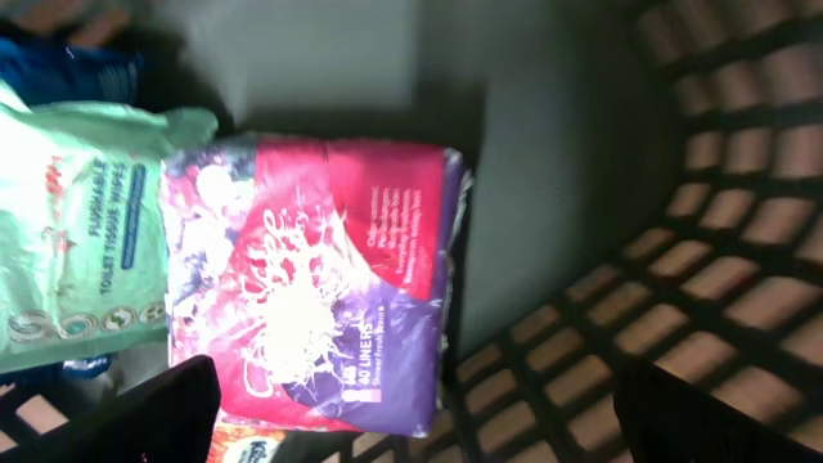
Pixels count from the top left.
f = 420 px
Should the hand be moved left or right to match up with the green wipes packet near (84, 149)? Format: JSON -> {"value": "left"}
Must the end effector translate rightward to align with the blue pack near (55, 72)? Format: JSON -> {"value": false}
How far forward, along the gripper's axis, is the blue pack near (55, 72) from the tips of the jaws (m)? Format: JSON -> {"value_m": 0.107}
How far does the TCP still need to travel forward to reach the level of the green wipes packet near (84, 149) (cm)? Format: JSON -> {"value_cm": 8.9}
